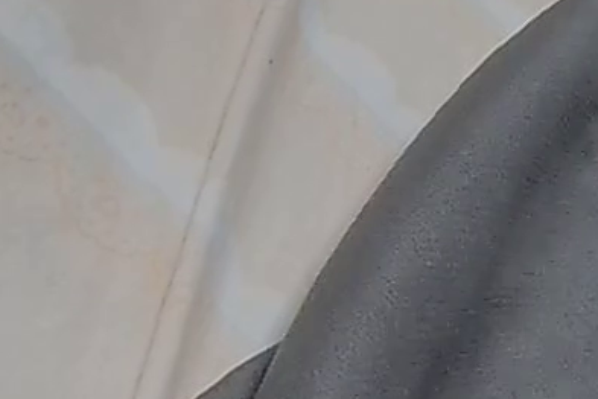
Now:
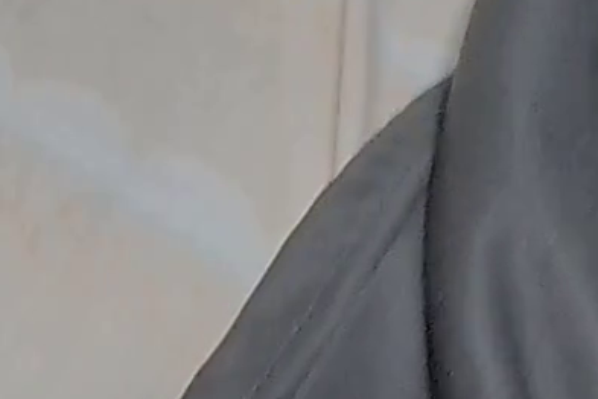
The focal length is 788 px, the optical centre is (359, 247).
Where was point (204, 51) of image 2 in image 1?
[14, 280]
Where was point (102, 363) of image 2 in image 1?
out of view
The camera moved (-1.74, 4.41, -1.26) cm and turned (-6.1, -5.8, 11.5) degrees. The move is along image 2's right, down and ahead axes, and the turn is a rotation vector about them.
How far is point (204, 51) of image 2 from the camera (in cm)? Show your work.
Match in image 1: (14, 280)
Lens distortion: too large to triangulate
Depth by eye ≈ 16.4 cm
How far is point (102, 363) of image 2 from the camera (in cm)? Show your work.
Match in image 1: out of view, so can't triangulate
Depth by eye ≈ 13.4 cm
